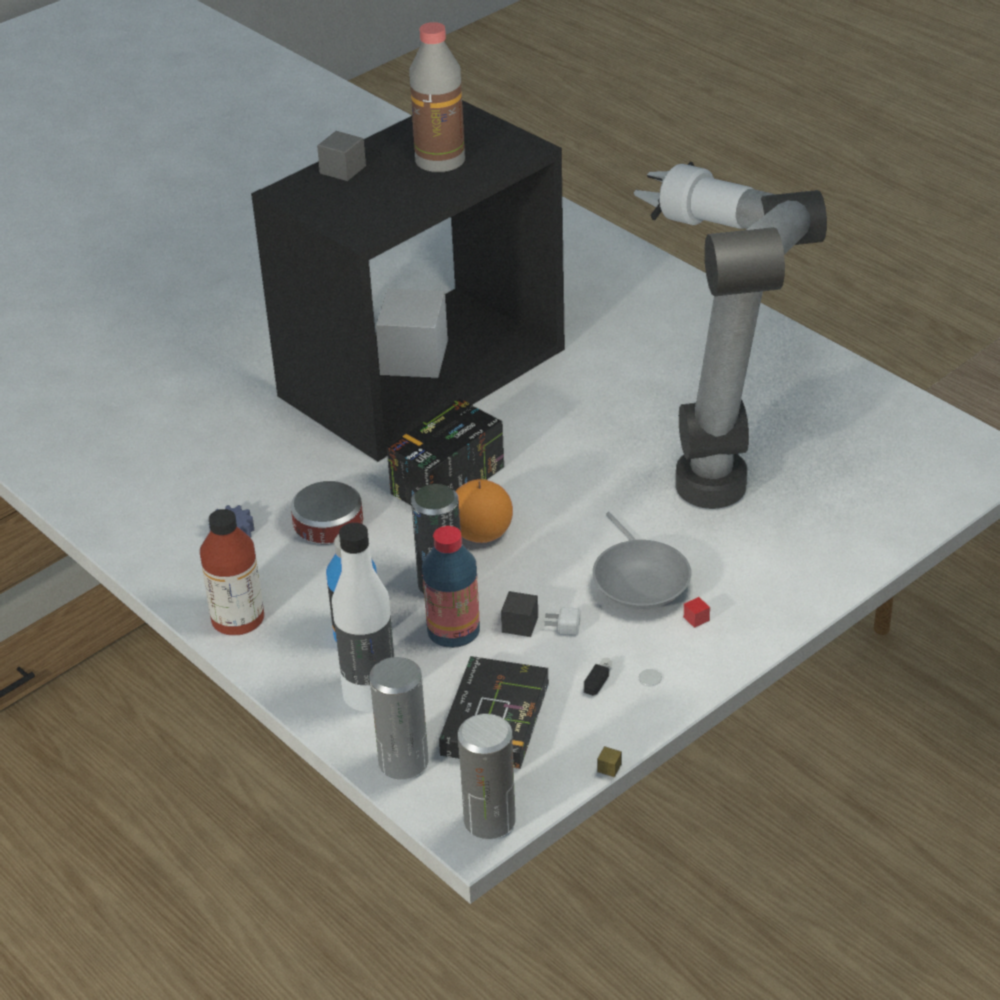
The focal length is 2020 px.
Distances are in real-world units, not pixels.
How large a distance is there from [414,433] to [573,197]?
2317 millimetres

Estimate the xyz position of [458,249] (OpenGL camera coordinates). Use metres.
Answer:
(-0.056, 0.340, -2.744)

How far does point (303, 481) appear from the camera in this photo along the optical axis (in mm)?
2501

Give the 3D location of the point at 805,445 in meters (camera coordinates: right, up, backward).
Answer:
(0.381, 0.068, -2.523)

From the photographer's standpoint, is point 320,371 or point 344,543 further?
point 320,371

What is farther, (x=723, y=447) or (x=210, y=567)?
(x=723, y=447)

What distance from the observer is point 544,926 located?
3.05 metres

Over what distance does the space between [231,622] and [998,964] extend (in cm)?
135.8

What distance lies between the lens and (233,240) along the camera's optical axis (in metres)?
2.94

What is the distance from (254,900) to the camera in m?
3.11

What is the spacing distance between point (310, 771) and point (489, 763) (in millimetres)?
1386

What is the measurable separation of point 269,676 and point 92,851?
3.586 ft

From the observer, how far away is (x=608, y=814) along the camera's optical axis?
3.22 metres

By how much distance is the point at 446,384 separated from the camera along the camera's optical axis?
8.603 ft

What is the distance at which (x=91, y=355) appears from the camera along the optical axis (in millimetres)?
2724

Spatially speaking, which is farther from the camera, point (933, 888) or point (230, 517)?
point (933, 888)

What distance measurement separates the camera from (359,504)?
2.41 meters

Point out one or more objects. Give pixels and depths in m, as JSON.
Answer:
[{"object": "can", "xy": [399, 717], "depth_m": 2.049}, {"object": "bowl", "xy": [641, 573], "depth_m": 2.343}]
